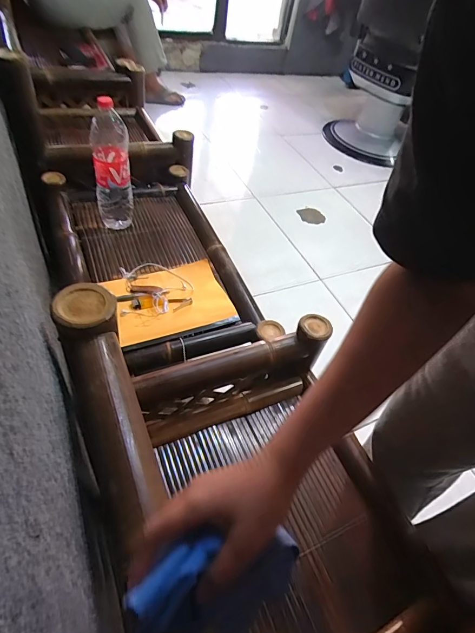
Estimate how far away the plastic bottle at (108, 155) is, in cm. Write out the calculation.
Edges: (106, 96), (115, 230)
True size: about 33.4 cm
Size in pixels = sqrt((115 - 106)^2 + (230 - 96)^2) = 134 px
Focal length: about 380 px
Depth = focal length * true size / size in pixels = 380 * 33.4 / 134 = 94.7 cm
